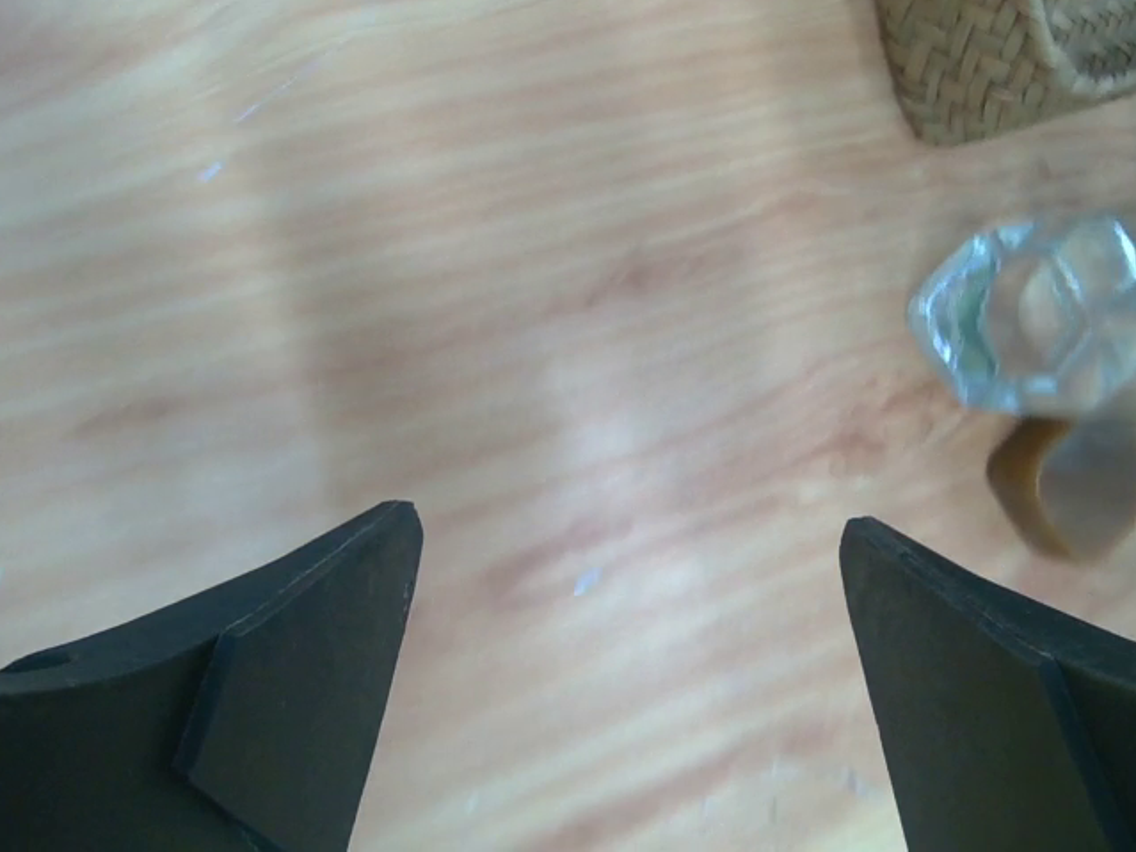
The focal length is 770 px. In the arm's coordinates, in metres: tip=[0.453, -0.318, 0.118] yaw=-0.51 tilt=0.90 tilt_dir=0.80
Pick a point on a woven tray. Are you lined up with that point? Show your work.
Woven tray: pixel (1001, 61)
Where the gripper would land if it went straight down: (531, 483)
Offset right in the image ≈ 0.130 m
Offset up in the image ≈ 0.132 m
Image right, in the arm's axes = (cos(yaw), sin(yaw)) = (cos(-0.51), sin(-0.51)) = (0.873, -0.488)
Image up, in the arm's axes = (-sin(yaw), cos(yaw)) = (0.488, 0.873)
Move = offset right × image right + offset up × image up = 0.130 × (0.873, -0.488) + 0.132 × (0.488, 0.873) = (0.178, 0.052) m
Target = tip + move = (0.453, -0.318) + (0.178, 0.052) = (0.631, -0.266) m
Length of the move = √(0.178² + 0.052²) = 0.185 m
Lined up (within 0.02 m)? 0.185 ≥ 0.02, so no
